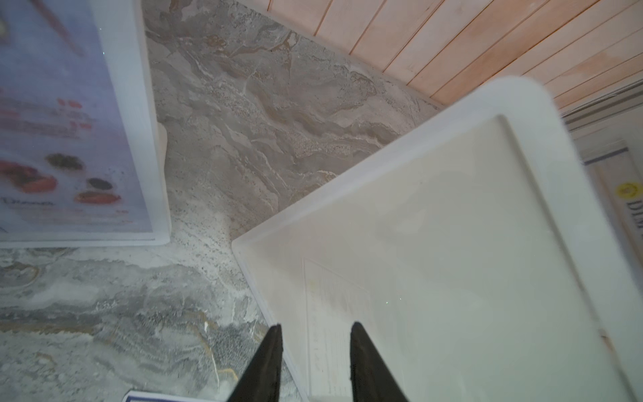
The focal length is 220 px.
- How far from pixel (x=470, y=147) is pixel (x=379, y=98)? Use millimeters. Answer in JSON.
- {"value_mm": 307}
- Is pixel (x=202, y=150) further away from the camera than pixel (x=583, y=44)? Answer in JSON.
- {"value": false}
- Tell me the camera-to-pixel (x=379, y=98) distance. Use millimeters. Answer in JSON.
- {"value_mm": 365}
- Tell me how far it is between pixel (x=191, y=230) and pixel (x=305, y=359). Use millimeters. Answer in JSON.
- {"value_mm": 153}
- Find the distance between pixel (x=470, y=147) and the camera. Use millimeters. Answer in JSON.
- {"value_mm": 95}
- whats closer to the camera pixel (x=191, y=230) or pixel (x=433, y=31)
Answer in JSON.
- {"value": "pixel (x=191, y=230)"}
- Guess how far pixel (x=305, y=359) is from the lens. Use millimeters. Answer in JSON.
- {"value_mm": 211}
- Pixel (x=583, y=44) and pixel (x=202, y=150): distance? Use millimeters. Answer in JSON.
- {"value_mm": 616}
